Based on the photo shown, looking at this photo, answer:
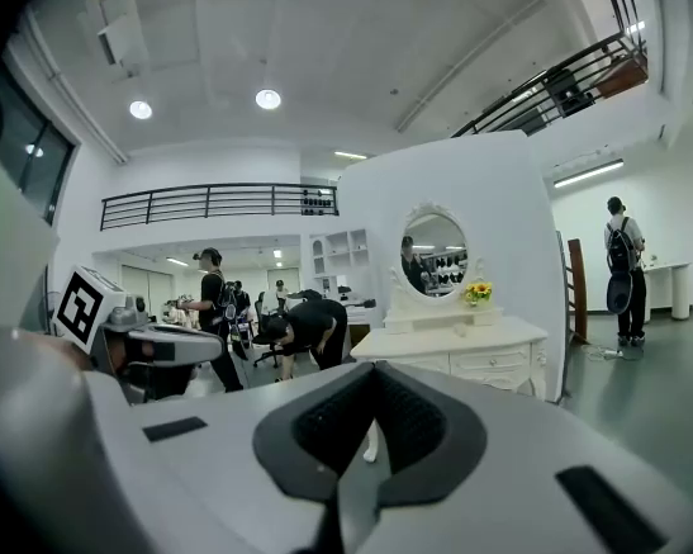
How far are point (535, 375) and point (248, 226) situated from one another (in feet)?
15.75

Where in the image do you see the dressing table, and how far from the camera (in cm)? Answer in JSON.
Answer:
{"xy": [459, 350], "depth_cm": 76.1}

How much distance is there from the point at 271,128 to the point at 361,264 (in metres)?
4.36

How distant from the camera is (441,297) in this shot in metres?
1.14

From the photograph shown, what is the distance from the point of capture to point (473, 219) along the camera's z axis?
1102mm

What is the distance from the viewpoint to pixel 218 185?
3.85 meters

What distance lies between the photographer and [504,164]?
924 mm

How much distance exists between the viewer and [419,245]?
127.1 cm

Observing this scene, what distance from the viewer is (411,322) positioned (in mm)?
1132

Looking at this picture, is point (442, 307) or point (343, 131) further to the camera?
point (343, 131)

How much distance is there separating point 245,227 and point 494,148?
14.504 feet

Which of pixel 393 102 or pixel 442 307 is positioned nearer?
pixel 442 307

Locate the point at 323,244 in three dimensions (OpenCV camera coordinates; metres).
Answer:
(-0.353, -0.501, 2.917)

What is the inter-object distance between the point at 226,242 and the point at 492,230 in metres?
4.74

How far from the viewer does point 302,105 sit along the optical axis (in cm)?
372.7

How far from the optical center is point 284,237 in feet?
14.02

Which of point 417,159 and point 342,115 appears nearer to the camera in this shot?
point 417,159

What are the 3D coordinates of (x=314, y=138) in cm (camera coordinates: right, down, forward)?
(-94.4, -367.2, 448.0)
